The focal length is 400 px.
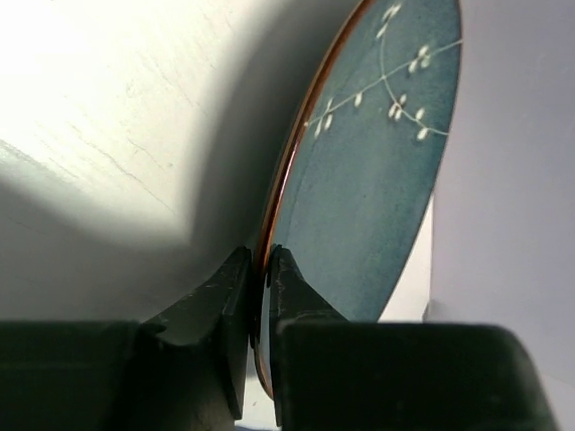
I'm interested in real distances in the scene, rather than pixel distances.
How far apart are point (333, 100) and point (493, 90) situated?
191mm

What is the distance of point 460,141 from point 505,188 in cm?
7.3

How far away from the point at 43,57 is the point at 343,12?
0.125 meters

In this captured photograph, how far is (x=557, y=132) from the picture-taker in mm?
298

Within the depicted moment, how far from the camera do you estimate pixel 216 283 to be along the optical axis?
104mm

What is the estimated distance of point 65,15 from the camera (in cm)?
7.4

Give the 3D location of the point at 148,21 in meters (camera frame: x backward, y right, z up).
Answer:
(-0.089, -0.032, 0.044)

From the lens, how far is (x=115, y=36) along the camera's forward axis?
83 millimetres

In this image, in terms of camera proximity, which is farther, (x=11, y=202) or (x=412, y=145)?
(x=412, y=145)

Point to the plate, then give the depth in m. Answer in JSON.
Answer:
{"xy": [385, 167], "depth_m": 0.228}

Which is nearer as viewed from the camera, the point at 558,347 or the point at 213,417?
the point at 213,417

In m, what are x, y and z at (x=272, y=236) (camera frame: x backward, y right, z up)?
(-0.127, -0.005, -0.007)

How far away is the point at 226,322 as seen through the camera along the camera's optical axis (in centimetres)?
7.9

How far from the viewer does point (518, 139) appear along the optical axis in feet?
1.059

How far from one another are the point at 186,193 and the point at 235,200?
25 mm

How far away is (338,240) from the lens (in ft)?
0.700

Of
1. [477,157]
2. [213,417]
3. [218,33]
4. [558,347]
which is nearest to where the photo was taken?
[213,417]

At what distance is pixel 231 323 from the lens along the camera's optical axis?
82 mm
